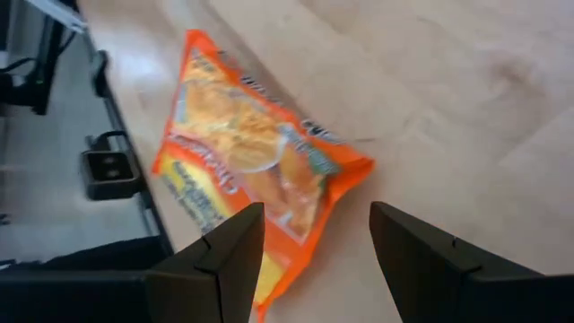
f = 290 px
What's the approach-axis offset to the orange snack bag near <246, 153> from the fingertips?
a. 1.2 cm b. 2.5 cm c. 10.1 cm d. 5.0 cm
d
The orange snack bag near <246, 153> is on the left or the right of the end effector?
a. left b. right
a
